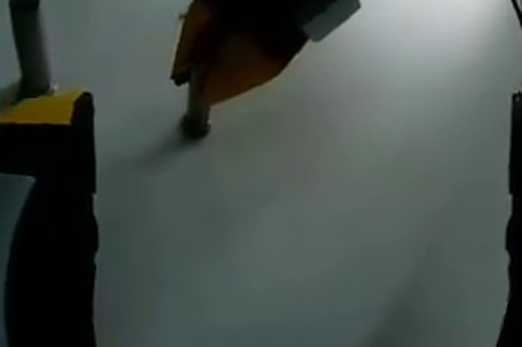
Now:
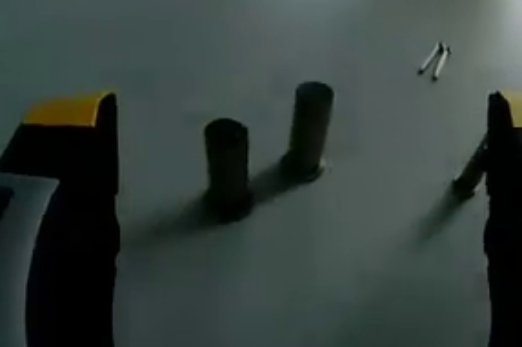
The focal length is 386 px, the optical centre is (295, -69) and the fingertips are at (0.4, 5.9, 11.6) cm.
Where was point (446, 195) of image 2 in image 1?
[174, 128]
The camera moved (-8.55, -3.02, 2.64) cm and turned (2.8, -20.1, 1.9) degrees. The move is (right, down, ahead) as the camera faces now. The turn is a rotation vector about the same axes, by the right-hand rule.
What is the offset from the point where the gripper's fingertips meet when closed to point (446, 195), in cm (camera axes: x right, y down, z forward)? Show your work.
Same point in image 1: (174, 128)
Lens distortion: too large to triangulate
Depth by eye ≈ 17.8 cm
Right of the camera ≈ 9.1 cm
Down from the camera ≈ 15.8 cm
Offset = (right, down, depth) - fingertips = (9.1, 15.8, 17.8) - (0.4, 5.9, 11.6) = (8.7, 9.9, 6.2) cm
If I closed now, would that point be between the fingertips? no
